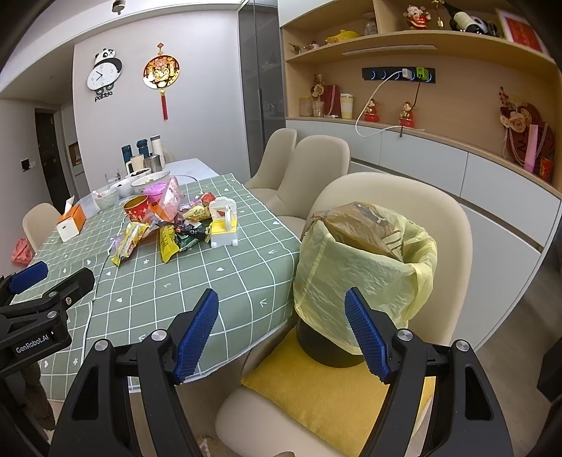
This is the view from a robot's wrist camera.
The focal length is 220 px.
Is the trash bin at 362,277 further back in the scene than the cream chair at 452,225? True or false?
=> False
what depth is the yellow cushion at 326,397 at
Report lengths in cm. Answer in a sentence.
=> Relative to the camera, the yellow cushion at 326,397 sits at a depth of 34.0 centimeters.
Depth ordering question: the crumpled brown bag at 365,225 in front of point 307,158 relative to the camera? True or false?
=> True
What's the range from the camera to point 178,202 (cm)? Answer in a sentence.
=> The distance from the camera to point 178,202 comes out to 41.1 centimeters.
